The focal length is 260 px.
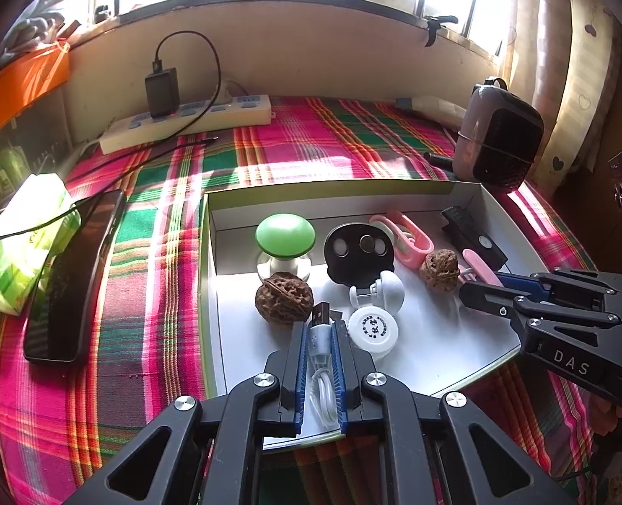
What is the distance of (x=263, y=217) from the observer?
180mm

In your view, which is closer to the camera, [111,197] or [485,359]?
[485,359]

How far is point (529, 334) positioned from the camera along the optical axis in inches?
3.27

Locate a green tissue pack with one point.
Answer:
[25, 238]

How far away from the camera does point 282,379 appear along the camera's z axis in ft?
0.26

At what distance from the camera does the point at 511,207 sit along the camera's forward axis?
0.26 metres

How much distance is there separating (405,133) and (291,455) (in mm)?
415

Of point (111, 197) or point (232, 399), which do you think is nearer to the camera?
point (232, 399)

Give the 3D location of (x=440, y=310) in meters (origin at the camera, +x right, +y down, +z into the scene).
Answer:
(0.085, 0.038, 0.152)

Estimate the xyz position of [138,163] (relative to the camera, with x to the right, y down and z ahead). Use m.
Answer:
(-0.203, -0.106, 0.242)

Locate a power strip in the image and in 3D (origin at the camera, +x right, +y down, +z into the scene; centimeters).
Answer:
[182,120], at (-16.7, -17.4, 27.6)

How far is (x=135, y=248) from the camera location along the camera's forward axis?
0.533 feet

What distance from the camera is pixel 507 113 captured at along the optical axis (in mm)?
186

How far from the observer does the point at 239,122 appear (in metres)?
0.30

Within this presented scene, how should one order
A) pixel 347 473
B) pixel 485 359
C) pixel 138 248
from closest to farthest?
pixel 347 473
pixel 485 359
pixel 138 248

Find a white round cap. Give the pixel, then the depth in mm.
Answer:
[373,328], 121 mm

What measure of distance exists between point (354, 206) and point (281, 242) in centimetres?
8.0

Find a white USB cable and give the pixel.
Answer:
(320, 339)

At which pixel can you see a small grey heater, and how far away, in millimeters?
(496, 136), 208 millimeters

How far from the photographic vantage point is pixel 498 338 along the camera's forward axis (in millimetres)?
139

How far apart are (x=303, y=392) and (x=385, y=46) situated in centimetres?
54.3

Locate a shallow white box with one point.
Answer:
[492,213]

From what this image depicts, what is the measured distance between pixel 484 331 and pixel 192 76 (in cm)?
50.9
